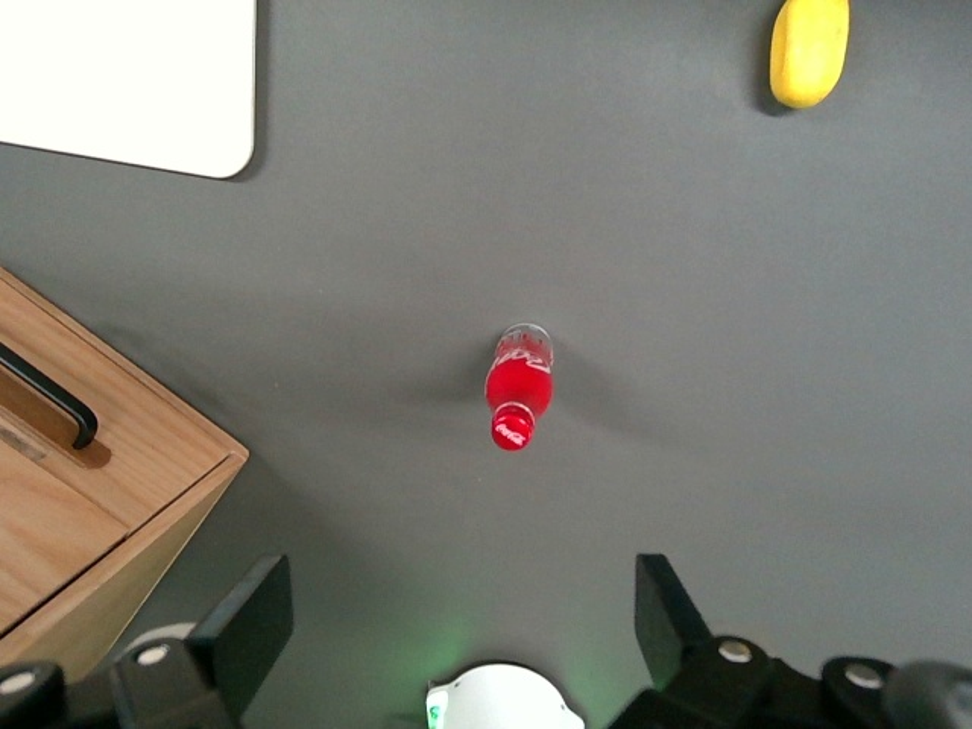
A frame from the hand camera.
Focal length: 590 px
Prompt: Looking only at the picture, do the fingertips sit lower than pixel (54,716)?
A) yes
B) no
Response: B

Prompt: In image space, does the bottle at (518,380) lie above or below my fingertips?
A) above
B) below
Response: A

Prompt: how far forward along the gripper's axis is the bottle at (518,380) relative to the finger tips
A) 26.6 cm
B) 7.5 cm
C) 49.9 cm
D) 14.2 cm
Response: A

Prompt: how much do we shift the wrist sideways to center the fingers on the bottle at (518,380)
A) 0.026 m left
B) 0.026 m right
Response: B

